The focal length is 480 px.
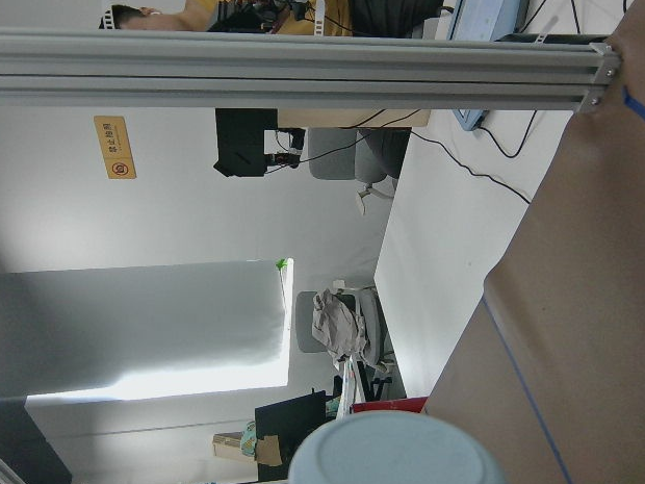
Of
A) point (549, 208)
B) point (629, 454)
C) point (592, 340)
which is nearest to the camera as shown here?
point (629, 454)

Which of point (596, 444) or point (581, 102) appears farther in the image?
point (596, 444)

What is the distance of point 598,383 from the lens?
546 millimetres

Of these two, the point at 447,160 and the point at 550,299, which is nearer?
the point at 550,299

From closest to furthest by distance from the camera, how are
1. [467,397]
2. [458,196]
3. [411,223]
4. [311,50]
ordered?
[311,50], [467,397], [458,196], [411,223]

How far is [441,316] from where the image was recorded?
1.229 m

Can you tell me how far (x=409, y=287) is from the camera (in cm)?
145.6

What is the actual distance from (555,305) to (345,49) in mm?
418

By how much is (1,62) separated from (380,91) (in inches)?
13.03

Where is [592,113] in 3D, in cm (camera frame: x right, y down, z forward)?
(29.8, -14.1, 52.8)

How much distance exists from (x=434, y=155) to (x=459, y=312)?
39.9 cm

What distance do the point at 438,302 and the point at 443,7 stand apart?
0.704 metres

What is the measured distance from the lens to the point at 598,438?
0.551 meters

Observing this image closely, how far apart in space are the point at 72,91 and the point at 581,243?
55.8 cm

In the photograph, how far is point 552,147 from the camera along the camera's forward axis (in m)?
0.763

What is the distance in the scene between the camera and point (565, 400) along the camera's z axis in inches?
23.83

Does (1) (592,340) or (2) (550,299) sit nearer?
(1) (592,340)

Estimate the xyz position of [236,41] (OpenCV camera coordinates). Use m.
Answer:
(-0.077, -0.179, 0.427)

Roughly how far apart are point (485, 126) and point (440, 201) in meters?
0.269

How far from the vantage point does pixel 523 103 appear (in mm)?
502

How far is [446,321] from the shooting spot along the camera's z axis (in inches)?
47.27

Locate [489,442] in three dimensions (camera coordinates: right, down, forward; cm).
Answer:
(27.8, 33.5, 80.4)

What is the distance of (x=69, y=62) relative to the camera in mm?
407
